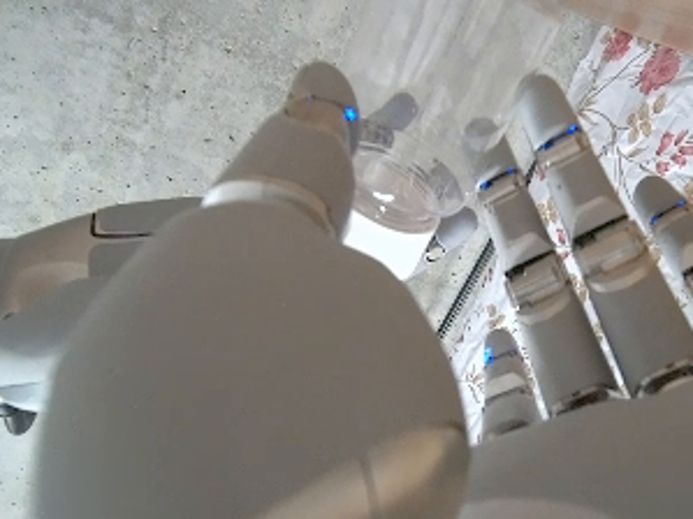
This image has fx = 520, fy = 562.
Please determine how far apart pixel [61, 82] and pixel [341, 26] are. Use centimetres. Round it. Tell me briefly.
Just about 33 cm.

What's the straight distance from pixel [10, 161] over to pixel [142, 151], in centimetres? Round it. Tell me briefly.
14 cm

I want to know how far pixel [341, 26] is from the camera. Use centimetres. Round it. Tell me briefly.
74 cm or so.

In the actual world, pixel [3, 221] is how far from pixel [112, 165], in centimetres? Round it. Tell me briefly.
Just about 14 cm.

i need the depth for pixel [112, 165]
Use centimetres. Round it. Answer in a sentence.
The camera is 77 cm from pixel [112, 165].

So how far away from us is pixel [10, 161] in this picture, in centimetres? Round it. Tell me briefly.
75 cm from the camera.

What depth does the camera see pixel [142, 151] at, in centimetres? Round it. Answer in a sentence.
I'd say 77 cm.

